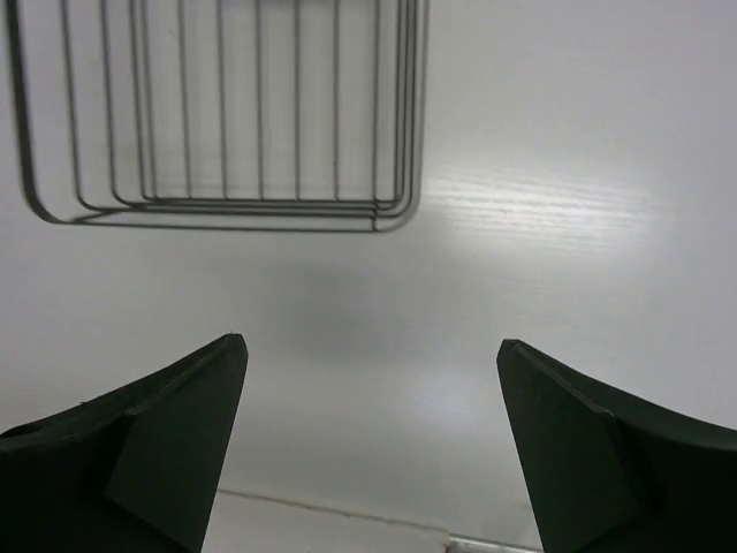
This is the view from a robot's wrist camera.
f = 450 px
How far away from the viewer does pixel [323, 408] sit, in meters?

It's about 0.399 m away.

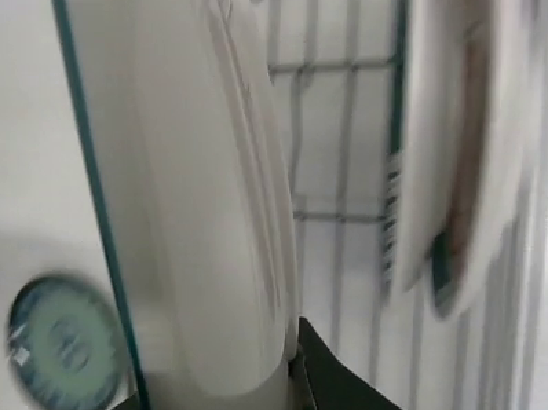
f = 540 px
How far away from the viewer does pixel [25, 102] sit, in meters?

It's about 0.537 m away.

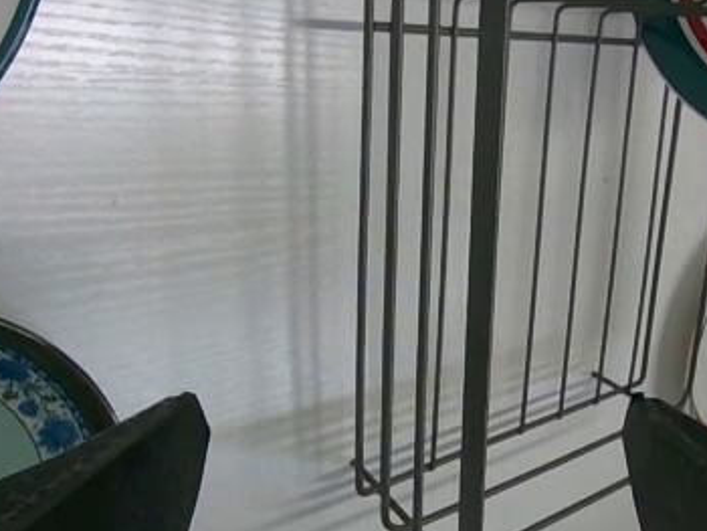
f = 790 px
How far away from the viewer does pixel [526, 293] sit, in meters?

It's about 0.401 m away.

